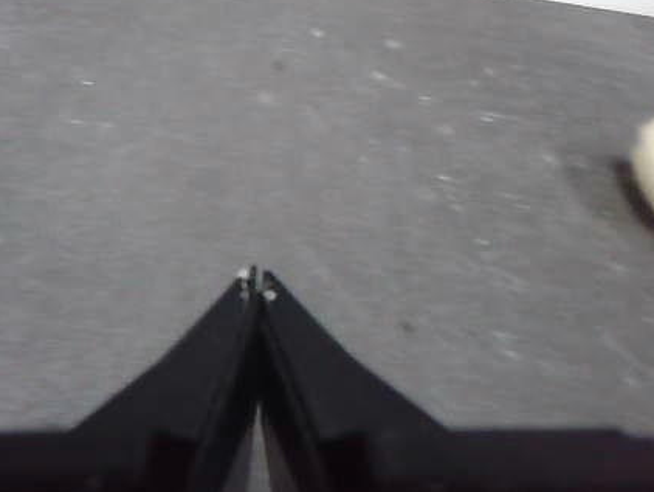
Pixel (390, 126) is 0.00m above the table.
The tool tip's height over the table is 0.13m.
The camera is 0.22m above the table.
